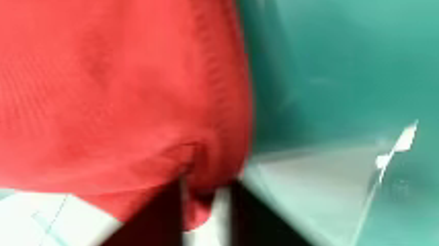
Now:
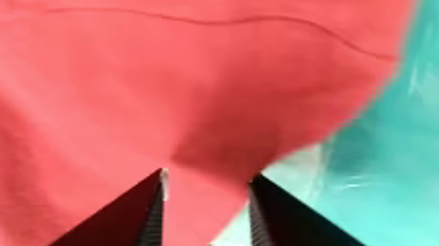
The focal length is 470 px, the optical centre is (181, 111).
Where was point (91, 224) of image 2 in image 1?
on the gripper
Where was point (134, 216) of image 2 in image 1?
on the gripper
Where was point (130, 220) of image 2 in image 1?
on the gripper
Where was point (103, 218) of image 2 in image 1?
on the gripper
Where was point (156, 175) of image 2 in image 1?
on the gripper
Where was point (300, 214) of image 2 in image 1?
on the gripper
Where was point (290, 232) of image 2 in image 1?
on the gripper
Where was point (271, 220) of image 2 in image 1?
on the gripper
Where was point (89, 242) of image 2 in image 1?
on the gripper
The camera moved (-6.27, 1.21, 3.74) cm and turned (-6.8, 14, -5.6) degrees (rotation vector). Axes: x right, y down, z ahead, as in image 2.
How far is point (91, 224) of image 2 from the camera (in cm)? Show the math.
In image 1: it moves with the camera, so can't triangulate
Estimated depth ≈ 11.8 cm
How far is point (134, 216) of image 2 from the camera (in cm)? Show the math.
In image 1: it moves with the camera, so can't triangulate
Estimated depth ≈ 12.5 cm
